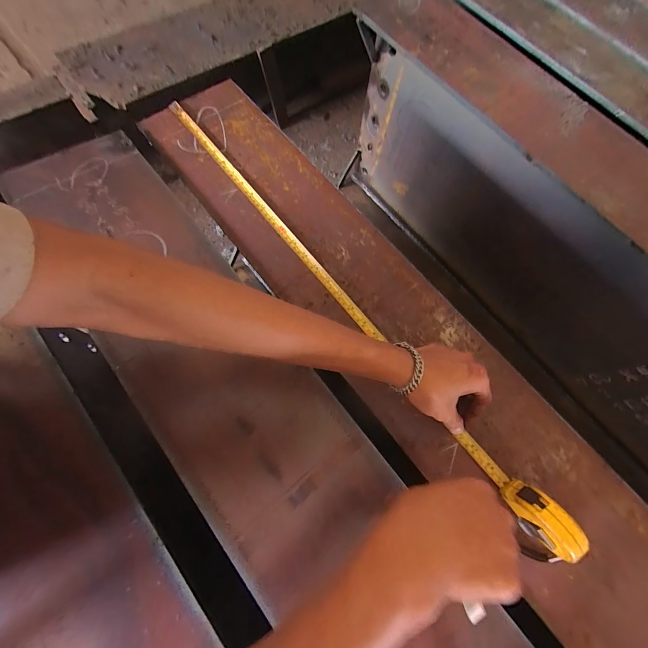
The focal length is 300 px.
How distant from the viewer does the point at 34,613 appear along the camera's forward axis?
277 mm

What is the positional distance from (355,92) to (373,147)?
120.9 cm

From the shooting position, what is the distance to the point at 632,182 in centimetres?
46.5

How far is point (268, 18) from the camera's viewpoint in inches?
49.64

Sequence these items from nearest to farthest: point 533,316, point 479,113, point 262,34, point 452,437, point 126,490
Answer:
point 126,490
point 452,437
point 479,113
point 533,316
point 262,34

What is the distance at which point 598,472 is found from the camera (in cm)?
35.0

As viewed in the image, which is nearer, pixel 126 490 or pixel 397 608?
pixel 397 608

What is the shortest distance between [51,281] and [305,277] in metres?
0.282

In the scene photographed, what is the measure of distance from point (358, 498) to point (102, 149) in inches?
21.94

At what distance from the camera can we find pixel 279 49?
136.2 centimetres

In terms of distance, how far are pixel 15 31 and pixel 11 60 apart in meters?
0.127

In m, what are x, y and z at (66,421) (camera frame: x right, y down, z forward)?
(-0.281, 0.107, 0.324)

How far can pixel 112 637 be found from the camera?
0.277m

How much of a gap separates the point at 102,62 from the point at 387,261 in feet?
3.885

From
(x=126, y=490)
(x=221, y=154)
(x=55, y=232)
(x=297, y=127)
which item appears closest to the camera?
(x=55, y=232)

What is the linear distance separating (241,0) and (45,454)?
1437 millimetres

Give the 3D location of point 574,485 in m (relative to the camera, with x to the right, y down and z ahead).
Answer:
(0.295, 0.191, 0.350)

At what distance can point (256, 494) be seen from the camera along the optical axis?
1.030ft

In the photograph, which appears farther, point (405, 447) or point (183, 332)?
point (405, 447)

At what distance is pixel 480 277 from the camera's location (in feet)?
3.091

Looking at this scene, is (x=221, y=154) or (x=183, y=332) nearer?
(x=183, y=332)

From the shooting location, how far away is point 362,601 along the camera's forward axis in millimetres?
186

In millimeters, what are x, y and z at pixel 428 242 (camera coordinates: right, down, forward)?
(356, -280, 1014)
